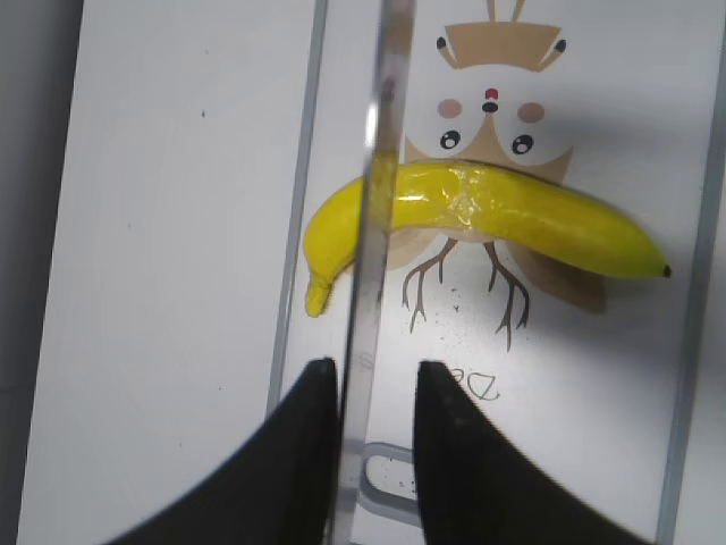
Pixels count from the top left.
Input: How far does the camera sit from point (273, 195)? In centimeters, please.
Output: 33.4 cm from the camera.
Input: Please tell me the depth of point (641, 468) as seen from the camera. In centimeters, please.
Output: Roughly 27.5 cm from the viewpoint.
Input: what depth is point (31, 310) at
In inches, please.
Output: The camera is 16.6 in from point (31, 310).
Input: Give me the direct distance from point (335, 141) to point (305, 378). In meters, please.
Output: Estimated: 0.224 m.
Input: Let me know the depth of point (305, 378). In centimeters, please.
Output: It's roughly 10.8 cm from the lens.
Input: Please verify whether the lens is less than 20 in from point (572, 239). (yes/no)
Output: yes
